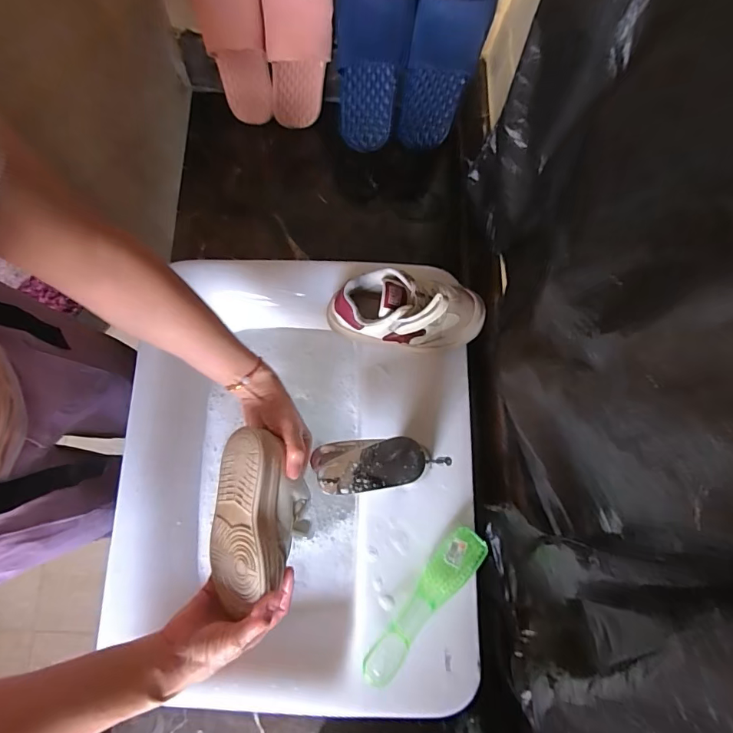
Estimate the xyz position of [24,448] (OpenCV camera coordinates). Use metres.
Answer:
(-0.350, 0.084, 0.418)

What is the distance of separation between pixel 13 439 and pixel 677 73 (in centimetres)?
58.4

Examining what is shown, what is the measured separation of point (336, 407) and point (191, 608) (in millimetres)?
300

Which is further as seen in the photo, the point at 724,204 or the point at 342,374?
the point at 342,374

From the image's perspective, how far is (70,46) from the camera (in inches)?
23.22

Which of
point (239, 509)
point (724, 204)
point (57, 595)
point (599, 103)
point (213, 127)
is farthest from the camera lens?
point (57, 595)

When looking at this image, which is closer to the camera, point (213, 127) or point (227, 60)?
point (227, 60)

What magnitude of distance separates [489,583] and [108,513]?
603 millimetres

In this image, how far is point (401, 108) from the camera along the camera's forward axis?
29.55 inches

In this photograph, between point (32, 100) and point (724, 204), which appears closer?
point (724, 204)

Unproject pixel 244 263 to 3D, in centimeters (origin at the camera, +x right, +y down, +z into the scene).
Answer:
(-17.8, -14.7, 61.5)

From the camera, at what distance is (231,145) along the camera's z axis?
74.4cm

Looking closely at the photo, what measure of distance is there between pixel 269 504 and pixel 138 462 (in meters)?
0.228

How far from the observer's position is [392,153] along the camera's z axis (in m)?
0.777

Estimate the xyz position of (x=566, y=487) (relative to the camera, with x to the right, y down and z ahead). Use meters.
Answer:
(0.154, 0.095, 0.375)

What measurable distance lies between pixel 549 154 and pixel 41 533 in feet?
2.293

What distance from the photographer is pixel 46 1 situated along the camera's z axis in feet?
1.734

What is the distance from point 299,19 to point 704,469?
700 mm

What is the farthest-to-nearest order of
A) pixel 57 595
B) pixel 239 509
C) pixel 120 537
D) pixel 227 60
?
pixel 57 595, pixel 227 60, pixel 120 537, pixel 239 509

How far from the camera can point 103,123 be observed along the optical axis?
69.0cm

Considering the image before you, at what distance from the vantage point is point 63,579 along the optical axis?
114.9cm

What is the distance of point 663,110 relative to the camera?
0.271 meters

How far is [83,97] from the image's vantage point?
0.638m
